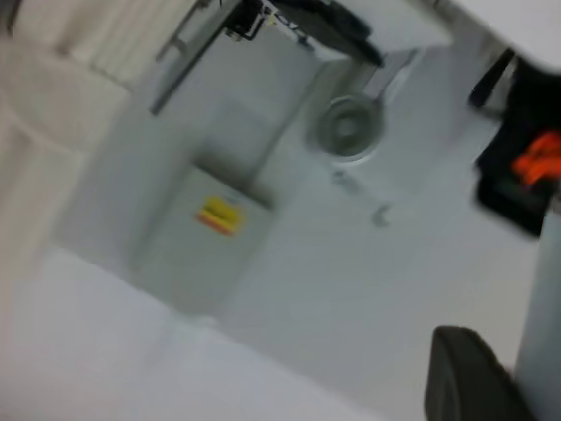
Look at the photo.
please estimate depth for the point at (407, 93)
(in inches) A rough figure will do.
120 inches

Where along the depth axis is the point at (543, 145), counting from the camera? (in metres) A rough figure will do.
2.09 metres

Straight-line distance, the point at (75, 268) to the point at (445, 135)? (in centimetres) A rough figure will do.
203 centimetres

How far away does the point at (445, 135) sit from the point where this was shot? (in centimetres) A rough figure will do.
308 centimetres

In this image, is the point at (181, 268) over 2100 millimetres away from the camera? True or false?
true

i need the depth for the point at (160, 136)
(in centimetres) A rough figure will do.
309 centimetres

